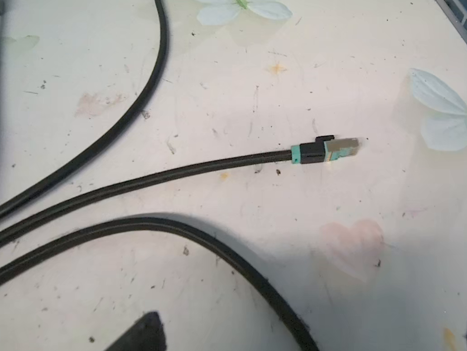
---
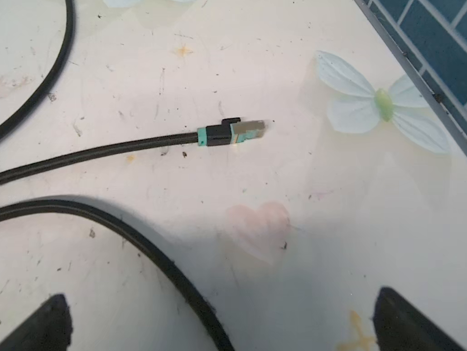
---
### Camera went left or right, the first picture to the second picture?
right

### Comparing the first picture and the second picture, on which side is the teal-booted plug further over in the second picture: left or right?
left

